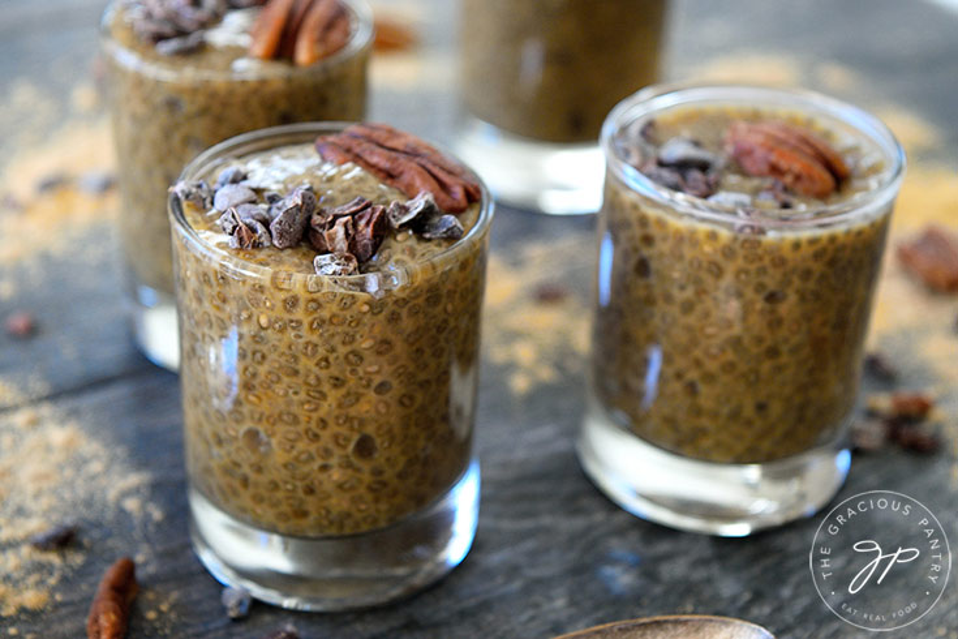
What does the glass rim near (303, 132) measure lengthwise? 2.1 inches.
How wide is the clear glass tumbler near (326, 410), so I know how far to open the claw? 1.9 inches.
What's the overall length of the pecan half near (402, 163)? 1.1 inches.
